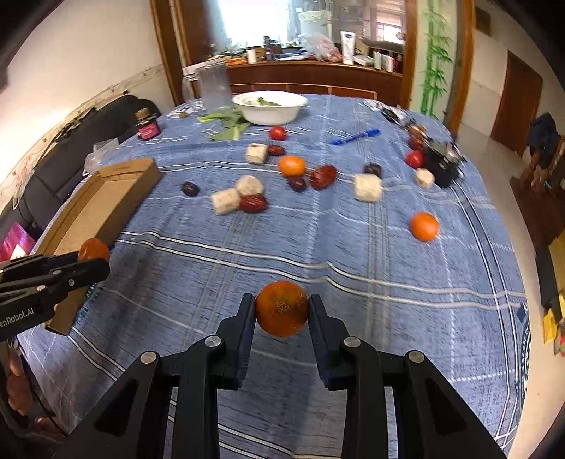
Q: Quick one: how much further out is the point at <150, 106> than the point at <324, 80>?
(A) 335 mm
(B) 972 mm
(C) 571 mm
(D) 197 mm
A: (A)
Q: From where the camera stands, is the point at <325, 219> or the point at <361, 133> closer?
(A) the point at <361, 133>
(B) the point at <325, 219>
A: (B)
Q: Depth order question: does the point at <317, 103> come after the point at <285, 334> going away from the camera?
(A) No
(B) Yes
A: (B)
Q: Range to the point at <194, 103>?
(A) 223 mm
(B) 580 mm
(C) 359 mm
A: (B)
